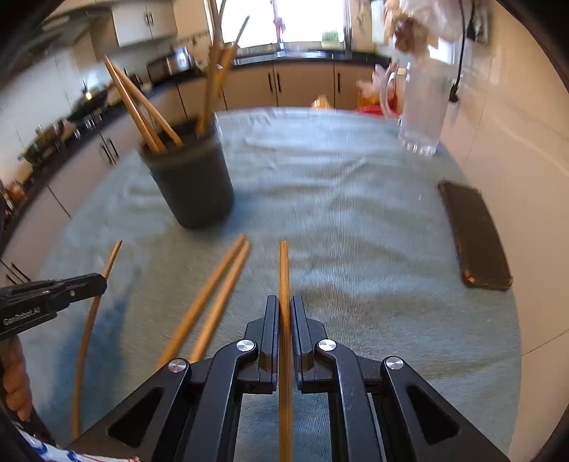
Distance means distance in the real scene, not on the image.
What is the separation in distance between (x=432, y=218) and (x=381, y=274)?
10.9cm

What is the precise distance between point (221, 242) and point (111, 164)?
112.1 centimetres

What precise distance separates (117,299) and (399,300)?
0.27m

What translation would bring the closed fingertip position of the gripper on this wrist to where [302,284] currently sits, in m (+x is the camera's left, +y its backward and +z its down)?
(-0.017, -0.046, -0.005)

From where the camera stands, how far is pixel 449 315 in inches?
5.50

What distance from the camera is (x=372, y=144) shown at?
30.7 centimetres

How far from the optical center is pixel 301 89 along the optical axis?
1088 millimetres

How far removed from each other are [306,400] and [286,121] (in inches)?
17.31

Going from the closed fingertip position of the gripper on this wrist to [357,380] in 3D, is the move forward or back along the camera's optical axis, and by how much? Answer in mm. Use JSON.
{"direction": "back", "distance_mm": 70}

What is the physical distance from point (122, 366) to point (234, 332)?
0.382ft

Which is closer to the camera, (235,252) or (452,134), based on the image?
(235,252)

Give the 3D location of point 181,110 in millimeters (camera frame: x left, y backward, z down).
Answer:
(736, -1277, -1009)

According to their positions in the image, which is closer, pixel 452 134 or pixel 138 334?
pixel 138 334

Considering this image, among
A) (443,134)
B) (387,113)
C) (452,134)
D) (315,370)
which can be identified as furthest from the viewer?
(443,134)

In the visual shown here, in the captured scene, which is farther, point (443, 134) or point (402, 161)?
point (443, 134)

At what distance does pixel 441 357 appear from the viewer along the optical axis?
0.394 feet

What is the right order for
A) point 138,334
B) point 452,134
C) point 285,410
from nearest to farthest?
point 285,410, point 138,334, point 452,134

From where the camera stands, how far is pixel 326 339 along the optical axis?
8.1 cm

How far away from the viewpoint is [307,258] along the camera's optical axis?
190mm

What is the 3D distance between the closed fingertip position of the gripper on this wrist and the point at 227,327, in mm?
58

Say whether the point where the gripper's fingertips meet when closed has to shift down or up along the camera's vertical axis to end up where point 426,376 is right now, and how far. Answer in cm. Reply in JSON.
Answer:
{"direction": "down", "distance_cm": 6.2}

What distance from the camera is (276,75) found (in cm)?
103.3

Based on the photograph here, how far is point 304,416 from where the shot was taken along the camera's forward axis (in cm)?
11.3

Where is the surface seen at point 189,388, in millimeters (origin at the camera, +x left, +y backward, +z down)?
(32, -60, 50)

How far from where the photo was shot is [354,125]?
14.10 inches

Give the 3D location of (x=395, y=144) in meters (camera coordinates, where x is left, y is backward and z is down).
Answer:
(-0.199, -0.311, -0.176)

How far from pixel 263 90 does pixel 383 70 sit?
2.467 feet
